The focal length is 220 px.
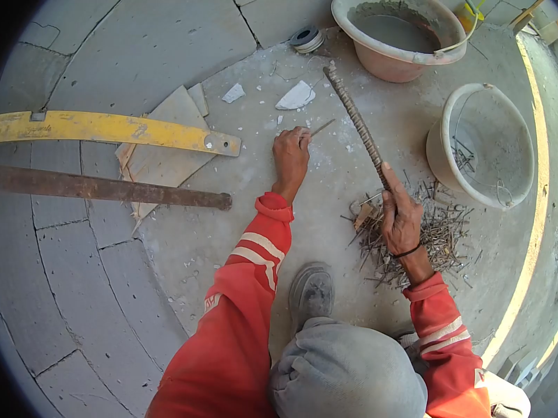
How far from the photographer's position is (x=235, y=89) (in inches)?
19.45

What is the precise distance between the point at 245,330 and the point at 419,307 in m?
0.293

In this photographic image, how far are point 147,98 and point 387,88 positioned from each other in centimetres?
66.8

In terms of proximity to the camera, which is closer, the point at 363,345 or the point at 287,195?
the point at 363,345

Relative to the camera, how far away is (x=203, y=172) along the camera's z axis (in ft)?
1.851

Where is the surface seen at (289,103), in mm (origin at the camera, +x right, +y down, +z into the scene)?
(22, -254, 471)

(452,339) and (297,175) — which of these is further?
(297,175)

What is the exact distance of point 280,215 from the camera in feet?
1.273

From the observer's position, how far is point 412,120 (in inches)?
17.17

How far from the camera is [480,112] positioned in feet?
0.960

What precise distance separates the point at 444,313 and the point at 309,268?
1.038ft

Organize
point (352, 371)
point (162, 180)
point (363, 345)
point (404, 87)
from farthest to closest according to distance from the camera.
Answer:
1. point (162, 180)
2. point (404, 87)
3. point (363, 345)
4. point (352, 371)

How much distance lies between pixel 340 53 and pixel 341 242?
1.684ft

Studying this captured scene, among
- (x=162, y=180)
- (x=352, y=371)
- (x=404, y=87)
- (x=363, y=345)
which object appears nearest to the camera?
(x=352, y=371)

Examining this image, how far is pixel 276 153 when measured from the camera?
436 millimetres

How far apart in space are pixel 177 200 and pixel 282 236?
8.82 inches

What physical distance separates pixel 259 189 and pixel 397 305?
492 mm

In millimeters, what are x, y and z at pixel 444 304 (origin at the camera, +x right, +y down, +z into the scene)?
(275, 164, 254)

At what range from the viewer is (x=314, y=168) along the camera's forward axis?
1.640 ft

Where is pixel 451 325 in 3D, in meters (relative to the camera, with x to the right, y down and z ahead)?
(0.282, 0.198, 0.230)

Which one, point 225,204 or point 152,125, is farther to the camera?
point 225,204

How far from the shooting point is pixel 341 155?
1.581 ft

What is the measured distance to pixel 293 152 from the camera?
42.2 centimetres
